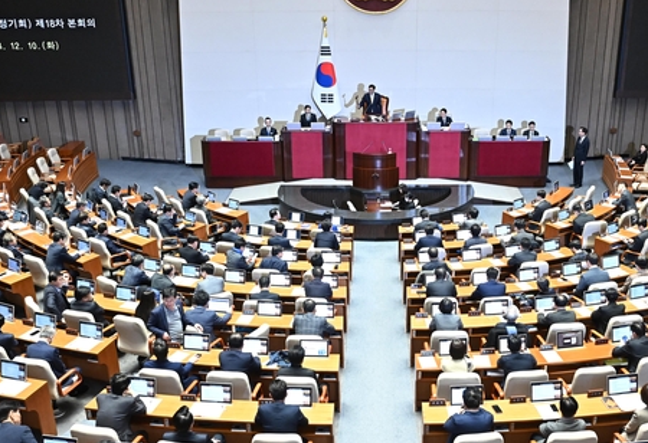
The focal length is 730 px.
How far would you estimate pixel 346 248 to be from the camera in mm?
12824

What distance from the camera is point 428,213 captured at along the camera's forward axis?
50.2ft

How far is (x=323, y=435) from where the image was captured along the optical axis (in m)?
6.87

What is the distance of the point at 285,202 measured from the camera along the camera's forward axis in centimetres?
1665

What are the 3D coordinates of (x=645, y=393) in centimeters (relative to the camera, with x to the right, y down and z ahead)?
(282, 151, 615)

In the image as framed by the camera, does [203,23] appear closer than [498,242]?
No

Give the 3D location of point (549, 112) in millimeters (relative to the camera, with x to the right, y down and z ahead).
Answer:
(6122, -2953, 19537)

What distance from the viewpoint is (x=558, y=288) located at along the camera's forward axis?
1036cm

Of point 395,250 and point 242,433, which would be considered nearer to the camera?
point 242,433

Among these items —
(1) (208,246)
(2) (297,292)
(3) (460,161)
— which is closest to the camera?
(2) (297,292)

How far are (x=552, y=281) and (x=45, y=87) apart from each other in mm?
15020

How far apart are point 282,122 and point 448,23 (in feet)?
16.8

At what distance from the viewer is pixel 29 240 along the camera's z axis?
41.9 feet

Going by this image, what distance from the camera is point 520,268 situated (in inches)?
419

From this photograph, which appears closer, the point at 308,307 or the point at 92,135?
the point at 308,307

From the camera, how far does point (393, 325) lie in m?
10.6

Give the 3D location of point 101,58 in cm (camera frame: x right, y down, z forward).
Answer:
(-584, -429, 1989)

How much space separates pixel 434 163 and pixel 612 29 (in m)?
6.37

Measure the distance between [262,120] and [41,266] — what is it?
30.0 feet

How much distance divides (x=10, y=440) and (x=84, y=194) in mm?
13041

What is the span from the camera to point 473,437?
19.1 ft

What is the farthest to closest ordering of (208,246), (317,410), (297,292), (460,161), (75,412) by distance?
(460,161) → (208,246) → (297,292) → (75,412) → (317,410)

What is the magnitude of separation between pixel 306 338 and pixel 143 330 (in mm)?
1984
